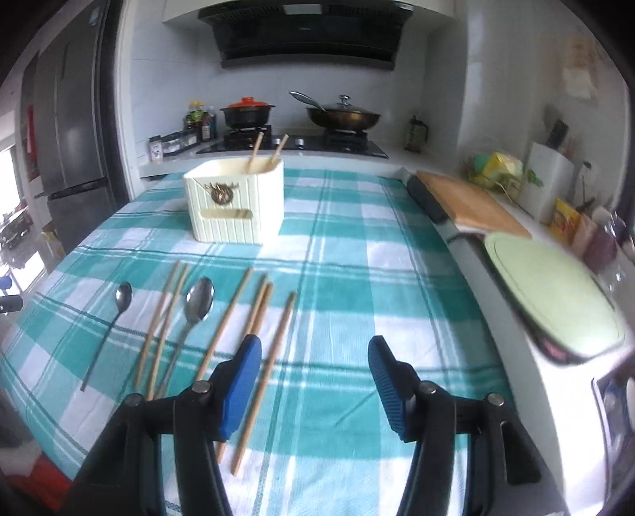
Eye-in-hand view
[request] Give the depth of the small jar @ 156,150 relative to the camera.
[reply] 76.8cm
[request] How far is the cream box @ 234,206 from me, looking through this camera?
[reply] 36.6cm
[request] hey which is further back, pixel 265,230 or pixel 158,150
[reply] pixel 158,150
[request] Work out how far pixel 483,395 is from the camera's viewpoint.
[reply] 19.9cm
